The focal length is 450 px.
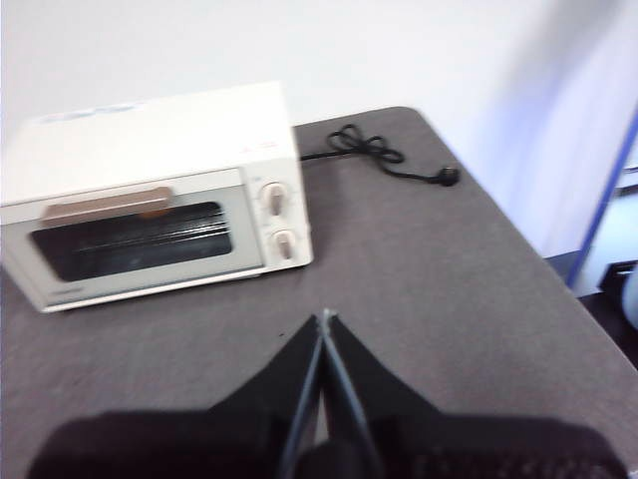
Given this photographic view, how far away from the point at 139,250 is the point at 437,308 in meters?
0.385

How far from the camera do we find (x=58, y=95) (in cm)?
81.1

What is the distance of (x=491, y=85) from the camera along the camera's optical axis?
1024mm

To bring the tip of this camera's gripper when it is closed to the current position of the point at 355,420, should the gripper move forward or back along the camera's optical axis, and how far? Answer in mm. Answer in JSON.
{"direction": "back", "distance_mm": 49}

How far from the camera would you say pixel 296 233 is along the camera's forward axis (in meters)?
0.576

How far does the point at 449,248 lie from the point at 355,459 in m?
0.602

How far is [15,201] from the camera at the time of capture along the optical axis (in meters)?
0.479

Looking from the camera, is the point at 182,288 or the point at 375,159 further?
the point at 375,159

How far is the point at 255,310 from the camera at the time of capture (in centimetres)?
60.1

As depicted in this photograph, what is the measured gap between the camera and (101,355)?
1.851 feet

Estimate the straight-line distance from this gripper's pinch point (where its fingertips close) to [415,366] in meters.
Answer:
0.421

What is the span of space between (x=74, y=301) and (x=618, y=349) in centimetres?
67.3

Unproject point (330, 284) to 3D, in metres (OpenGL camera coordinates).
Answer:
(0.005, -0.065, -0.626)

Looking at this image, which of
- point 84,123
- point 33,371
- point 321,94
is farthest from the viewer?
point 321,94

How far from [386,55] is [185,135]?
1.740 ft

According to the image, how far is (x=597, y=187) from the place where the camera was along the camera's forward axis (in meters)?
1.330

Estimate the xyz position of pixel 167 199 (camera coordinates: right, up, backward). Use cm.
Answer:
(-17.1, 4.2, -48.4)

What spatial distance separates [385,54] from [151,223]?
0.614m

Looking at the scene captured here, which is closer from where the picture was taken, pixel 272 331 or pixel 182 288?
pixel 272 331

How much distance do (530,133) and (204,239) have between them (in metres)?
0.921

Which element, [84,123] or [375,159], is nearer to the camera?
[84,123]

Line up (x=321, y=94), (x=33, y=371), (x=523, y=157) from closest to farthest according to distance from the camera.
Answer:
(x=33, y=371)
(x=321, y=94)
(x=523, y=157)

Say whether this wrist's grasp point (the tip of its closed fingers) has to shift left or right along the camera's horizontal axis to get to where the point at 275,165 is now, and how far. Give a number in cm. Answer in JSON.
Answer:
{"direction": "left", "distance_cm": 5.7}

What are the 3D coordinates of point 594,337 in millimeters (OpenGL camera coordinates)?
(317, -118, -535)

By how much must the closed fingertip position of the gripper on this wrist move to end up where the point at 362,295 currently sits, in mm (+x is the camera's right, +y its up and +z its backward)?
(48, -53, -474)

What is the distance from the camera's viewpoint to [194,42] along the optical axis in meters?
0.812

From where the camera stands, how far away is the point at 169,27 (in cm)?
78.5
